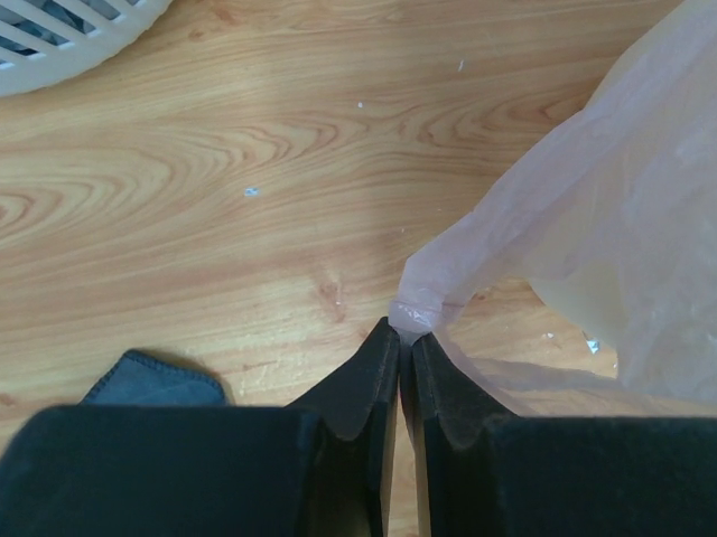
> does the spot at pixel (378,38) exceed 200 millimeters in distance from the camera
Yep.
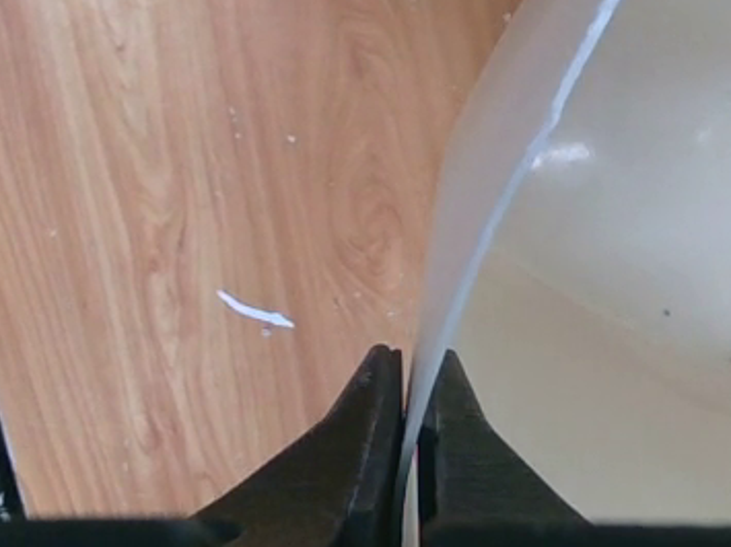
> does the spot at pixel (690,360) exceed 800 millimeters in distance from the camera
Nope.
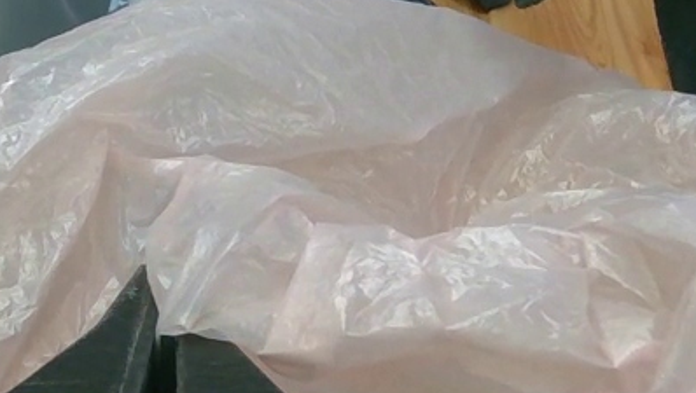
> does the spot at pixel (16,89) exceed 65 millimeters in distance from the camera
Yep.
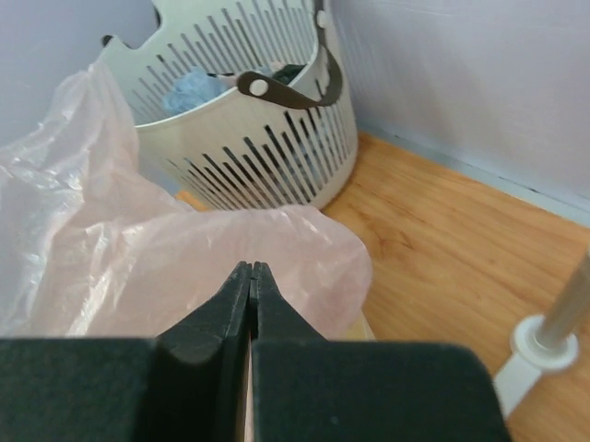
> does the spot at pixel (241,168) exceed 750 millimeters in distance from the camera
Nope.
